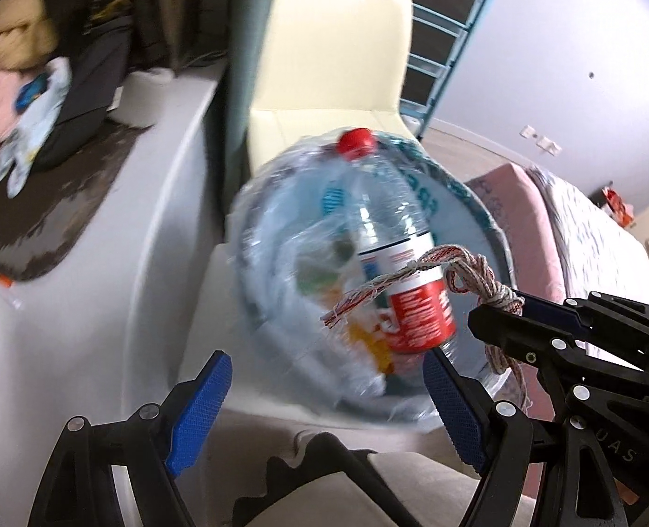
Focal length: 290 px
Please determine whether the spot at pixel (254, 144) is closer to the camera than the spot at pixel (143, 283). No.
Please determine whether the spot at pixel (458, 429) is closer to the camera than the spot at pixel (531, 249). Yes.
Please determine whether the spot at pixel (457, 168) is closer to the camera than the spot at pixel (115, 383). No.
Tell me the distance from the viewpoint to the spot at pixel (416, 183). 28.3 centimeters.
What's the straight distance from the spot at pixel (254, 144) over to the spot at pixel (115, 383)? 48.3 centimeters.
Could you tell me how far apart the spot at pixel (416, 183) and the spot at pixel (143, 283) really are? 30.9 centimeters.
